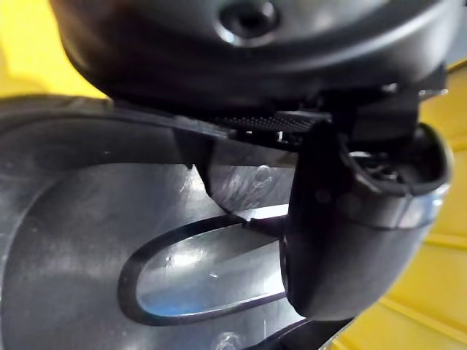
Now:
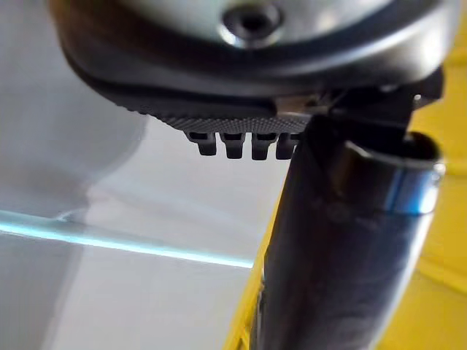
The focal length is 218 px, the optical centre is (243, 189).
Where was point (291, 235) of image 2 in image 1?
on the gripper
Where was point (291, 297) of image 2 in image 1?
on the gripper
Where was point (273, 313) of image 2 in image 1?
on the gripper
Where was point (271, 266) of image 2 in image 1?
on the gripper
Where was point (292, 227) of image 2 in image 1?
on the gripper
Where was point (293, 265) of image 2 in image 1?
on the gripper
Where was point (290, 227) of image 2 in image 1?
on the gripper
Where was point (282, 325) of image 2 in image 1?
on the gripper
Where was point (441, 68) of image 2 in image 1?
on the gripper
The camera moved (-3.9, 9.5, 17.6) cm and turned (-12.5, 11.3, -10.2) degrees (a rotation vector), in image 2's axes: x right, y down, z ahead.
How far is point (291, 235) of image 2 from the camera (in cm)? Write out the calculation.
Same point in image 1: it moves with the camera, so can't triangulate
Estimated depth ≈ 6.1 cm
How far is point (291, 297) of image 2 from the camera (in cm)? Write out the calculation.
Same point in image 1: it moves with the camera, so can't triangulate
Estimated depth ≈ 6.5 cm
